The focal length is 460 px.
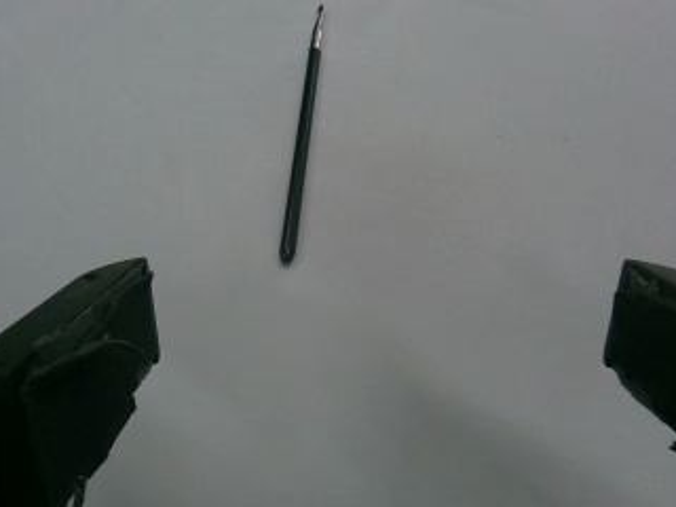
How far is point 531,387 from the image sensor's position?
143 millimetres

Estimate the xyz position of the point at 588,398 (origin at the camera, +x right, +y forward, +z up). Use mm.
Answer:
(77, 141, -45)

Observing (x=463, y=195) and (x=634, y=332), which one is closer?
(x=634, y=332)

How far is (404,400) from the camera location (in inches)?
5.66

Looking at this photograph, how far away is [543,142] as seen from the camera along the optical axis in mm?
191

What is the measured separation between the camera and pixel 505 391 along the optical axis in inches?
5.65

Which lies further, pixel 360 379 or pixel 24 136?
pixel 24 136

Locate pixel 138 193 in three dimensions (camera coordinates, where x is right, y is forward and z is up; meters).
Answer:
(-0.082, 0.188, 0.025)

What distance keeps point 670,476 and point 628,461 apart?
11mm

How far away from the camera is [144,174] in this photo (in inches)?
7.59

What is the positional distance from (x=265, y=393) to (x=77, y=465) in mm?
84

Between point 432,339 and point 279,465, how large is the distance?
62mm

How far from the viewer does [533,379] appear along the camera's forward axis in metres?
0.145

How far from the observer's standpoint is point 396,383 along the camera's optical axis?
14.6cm

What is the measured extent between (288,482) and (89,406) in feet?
0.272

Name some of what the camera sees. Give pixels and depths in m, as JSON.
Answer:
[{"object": "brush", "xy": [301, 136], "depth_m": 0.198}]

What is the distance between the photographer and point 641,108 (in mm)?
198

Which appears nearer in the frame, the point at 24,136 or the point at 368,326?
the point at 368,326
